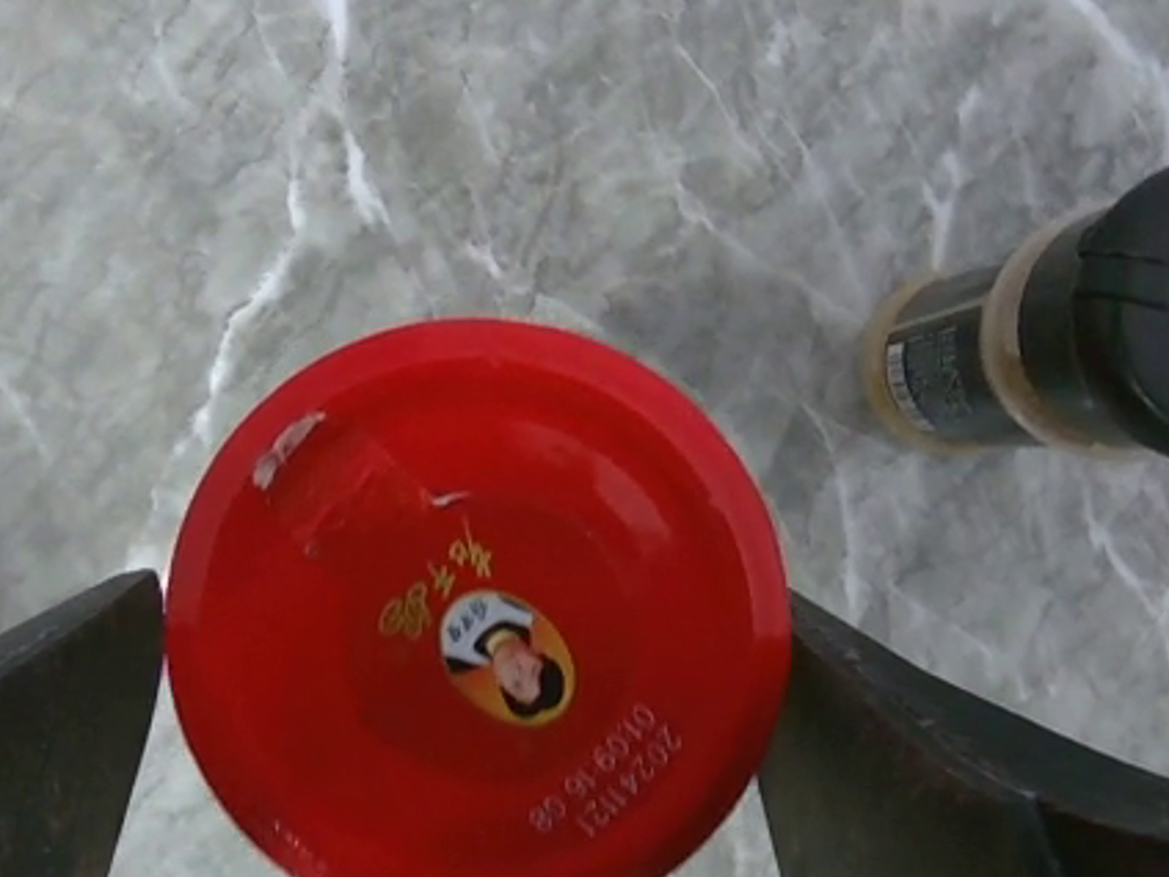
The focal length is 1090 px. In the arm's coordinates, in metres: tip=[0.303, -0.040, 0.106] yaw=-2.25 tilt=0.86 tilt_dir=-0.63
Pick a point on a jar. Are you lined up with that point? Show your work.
Jar: at (481, 621)
Spot straight below the gripper: (442, 606)
Offset right in the image ≈ 0.008 m
Offset up in the image ≈ 0.004 m
Image right, in the arm's axes = (cos(yaw), sin(yaw)) = (cos(-2.25), sin(-2.25)) = (-0.628, -0.778)
Image up, in the arm's axes = (-sin(yaw), cos(yaw)) = (0.778, -0.628)
Move = offset right × image right + offset up × image up = 0.008 × (-0.628, -0.778) + 0.004 × (0.778, -0.628) = (-0.002, -0.009) m
New position = tip + move = (0.303, -0.040) + (-0.002, -0.009) = (0.301, -0.049) m
Distance to move = √((-0.002)² + (-0.009)²) = 0.009 m
Lined up (within 0.02 m)? 0.009 < 0.02, so yes
